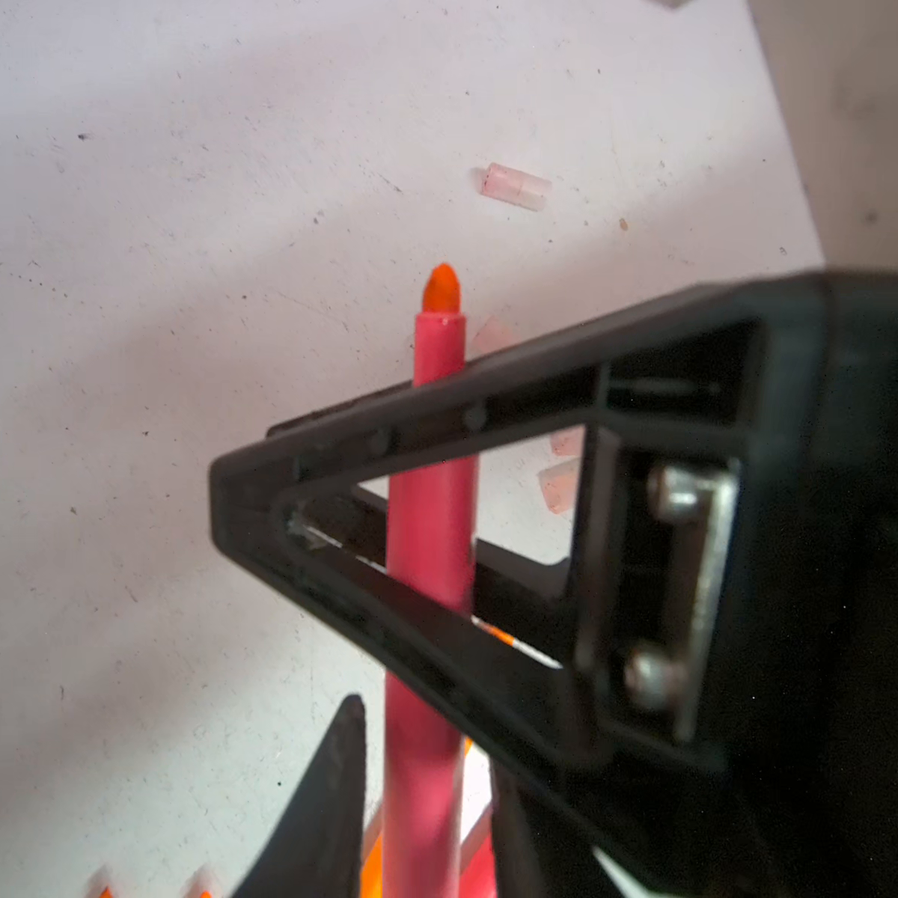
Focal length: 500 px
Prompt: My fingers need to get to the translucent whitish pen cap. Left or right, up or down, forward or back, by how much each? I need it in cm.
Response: Roughly 4.7 centimeters right, 8.1 centimeters up and 25.0 centimeters forward.

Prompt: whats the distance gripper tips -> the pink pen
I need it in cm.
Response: About 1.1 centimeters.

